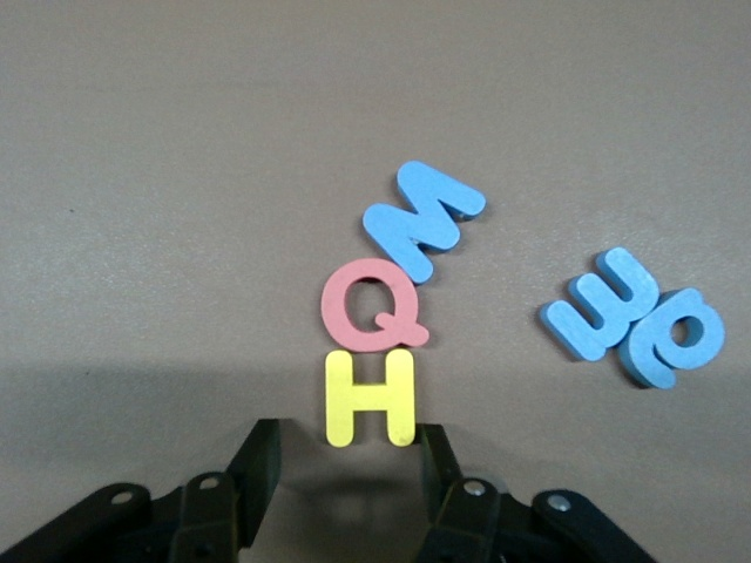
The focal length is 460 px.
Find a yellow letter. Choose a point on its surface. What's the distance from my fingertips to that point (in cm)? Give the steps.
Where the fingertips would meet: pixel (350, 458), depth: about 16.4 cm
Yellow letter: pixel (392, 395), depth: about 15.0 cm
Ahead = object depth - fingertip depth = 15.0 - 16.4 = -1.4 cm
Right of the fingertips: about 1.5 cm
Down from the fingertips: about -2.6 cm
Total distance = sqrt(ahead^2 + right^2 + down^2) = sqrt((-1.4)^2 + 1.5^2 + (-2.6)^2) = 3.3 cm
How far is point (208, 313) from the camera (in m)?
0.16
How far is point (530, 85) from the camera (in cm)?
16.7
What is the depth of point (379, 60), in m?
0.17
